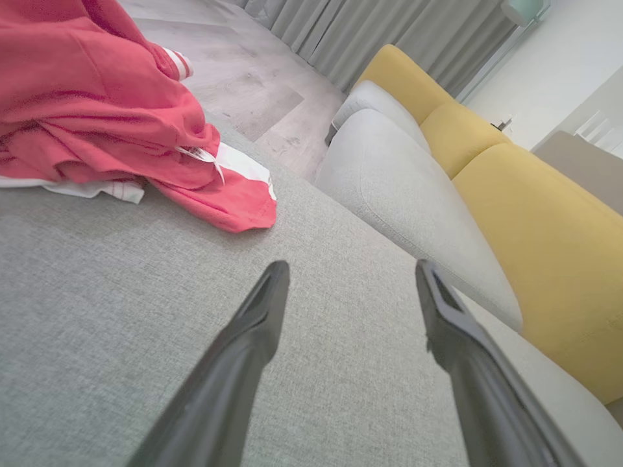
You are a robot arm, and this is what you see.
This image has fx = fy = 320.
Seen from the camera, which is farther off, the spot at 600,39 or the spot at 80,266? Answer in JSON. -> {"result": "spot at 600,39"}
Does the spot at 145,253 fall at a range of less than 50 cm from the camera? Answer in JSON. -> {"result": true}
farther from camera: the spot at 530,141 or the spot at 399,170? Answer in JSON. -> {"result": "spot at 530,141"}
